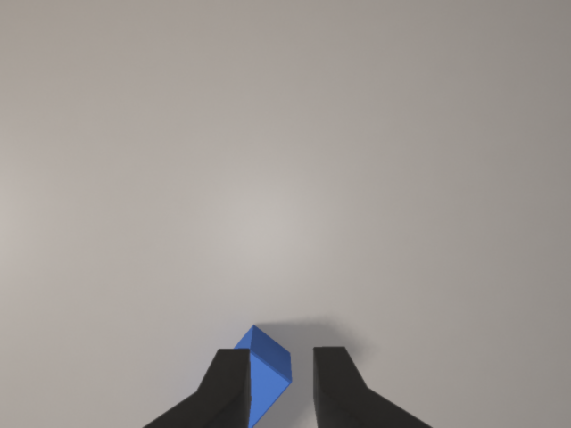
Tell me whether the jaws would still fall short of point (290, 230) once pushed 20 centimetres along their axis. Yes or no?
yes
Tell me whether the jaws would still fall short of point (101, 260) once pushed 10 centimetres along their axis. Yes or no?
yes
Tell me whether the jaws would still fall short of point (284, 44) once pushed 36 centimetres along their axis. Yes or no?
no
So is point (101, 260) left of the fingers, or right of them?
left
